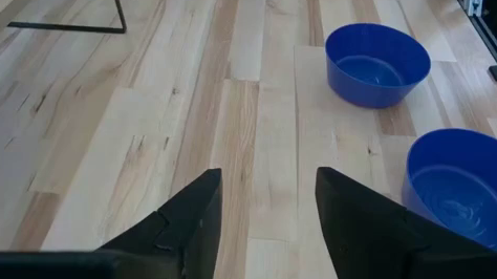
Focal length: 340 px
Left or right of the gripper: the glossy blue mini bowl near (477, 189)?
right

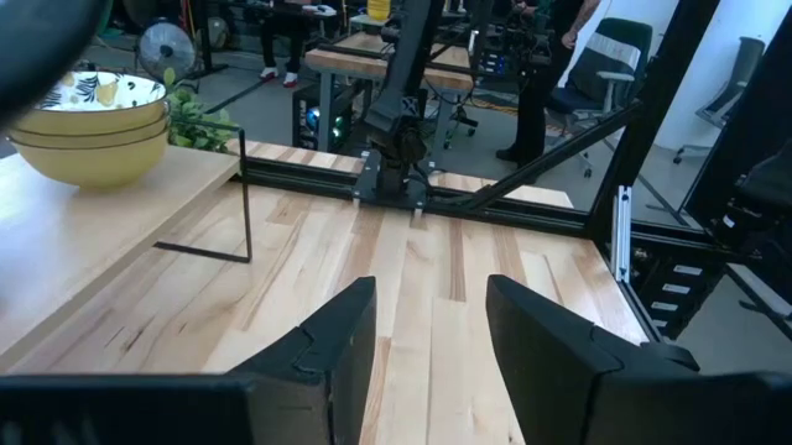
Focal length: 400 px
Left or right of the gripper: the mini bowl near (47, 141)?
left

